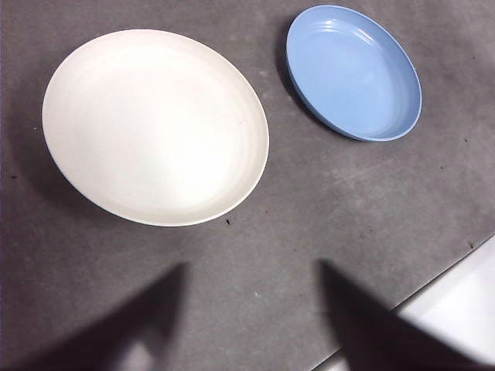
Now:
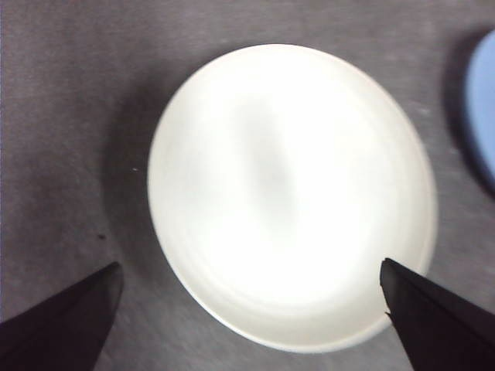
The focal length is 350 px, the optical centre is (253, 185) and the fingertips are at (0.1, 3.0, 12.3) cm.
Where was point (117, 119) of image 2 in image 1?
[16, 95]
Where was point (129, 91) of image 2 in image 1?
[24, 75]
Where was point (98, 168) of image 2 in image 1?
[5, 130]
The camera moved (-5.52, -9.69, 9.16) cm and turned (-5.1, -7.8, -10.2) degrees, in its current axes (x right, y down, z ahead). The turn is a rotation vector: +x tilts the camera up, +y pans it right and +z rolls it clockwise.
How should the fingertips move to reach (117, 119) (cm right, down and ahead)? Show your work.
In image 1: (16, 95)
Lens distortion: small
Corrected for the turn = (16, 95) rotated by (5.1, 7.8, 10.2) degrees = (95, 34)
Shift in y = 34 - 119 = -85 px
Pixels from centre = 34 - 185 = -151 px
Depth = (focal length * move down - pixels from centre * move ahead) / shift = (350 * (-9.69) - (-151) * 9.16) / (-85) = (-3391.5 - (-1383.16)) / (-85) = -2008.34 / (-85) = 23.6 cm
Right of the camera = (x - centre x) * depth / focal length = (117 - 253) * 23.6 / 350 = -9.2 cm
Down from the camera = (y - centre y) * depth / focal length = (119 - 185) * 23.6 / 350 = -4.5 cm
Offset = (right, down, depth) - fingertips = (-9.2, -4.5, 23.6) - (0.1, 3.0, 12.3) = (-9.3, -7.5, 11.3) cm
Is that point where the fingertips would close? no
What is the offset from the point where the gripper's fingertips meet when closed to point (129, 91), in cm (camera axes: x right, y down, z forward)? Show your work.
In image 1: (24, 75)
Lens distortion: small
Corrected for the turn = (24, 75) rotated by (5.1, 7.8, 10.2) degrees = (104, 15)
Shift in y = 15 - 91 = -76 px
Pixels from centre = 15 - 185 = -170 px
Depth = (focal length * move down - pixels from centre * move ahead) / shift = (350 * (-9.69) - (-170) * 9.16) / (-76) = (-3391.5 - (-1557.2)) / (-76) = -1834.3 / (-76) = 24.1 cm
Right of the camera = (x - centre x) * depth / focal length = (129 - 253) * 24.1 / 350 = -8.5 cm
Down from the camera = (y - centre y) * depth / focal length = (91 - 185) * 24.1 / 350 = -6.5 cm
Offset = (right, down, depth) - fingertips = (-8.5, -6.5, 24.1) - (0.1, 3.0, 12.3) = (-8.6, -9.5, 11.8) cm
Is that point where the fingertips would close? no
